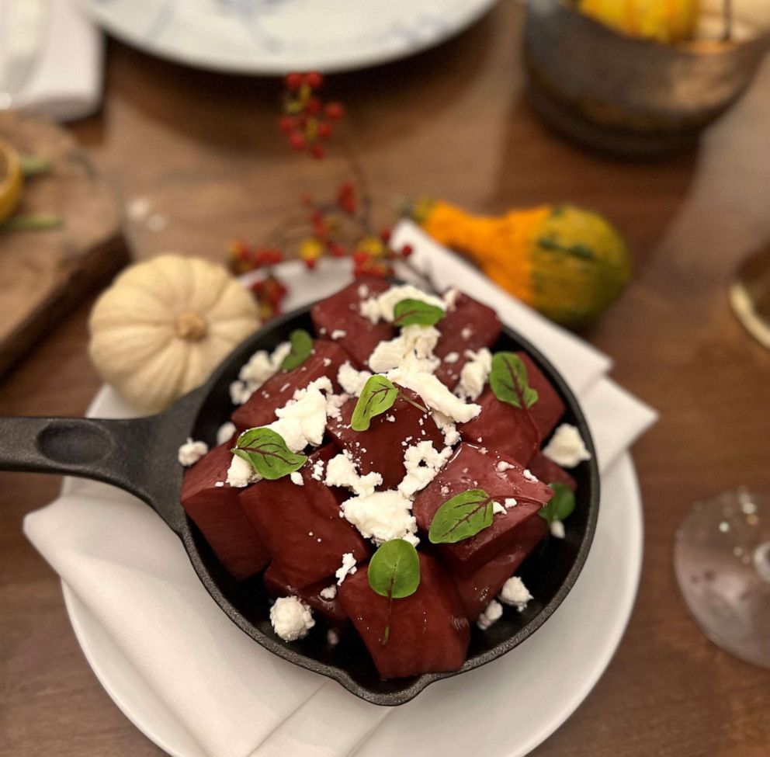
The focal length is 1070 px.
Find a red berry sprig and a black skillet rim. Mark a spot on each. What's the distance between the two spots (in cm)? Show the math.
Red berry sprig: pixel (308, 114), depth: about 56.5 cm
Black skillet rim: pixel (421, 678), depth: about 41.4 cm
Difference in the image plane: about 26.1 cm
Depth difference = 56.5 - 41.4 = 15.1 cm
Straight-line distance = sqrt(difference in the image plane^2 + depth difference^2) = sqrt(26.1^2 + 15.1^2) = 30.2 cm
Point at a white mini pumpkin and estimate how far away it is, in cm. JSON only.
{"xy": [168, 328], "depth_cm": 51.0}
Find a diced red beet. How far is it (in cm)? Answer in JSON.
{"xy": [303, 524], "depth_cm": 41.8}
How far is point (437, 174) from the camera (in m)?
0.66
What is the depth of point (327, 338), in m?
0.47
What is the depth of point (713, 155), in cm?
68.0
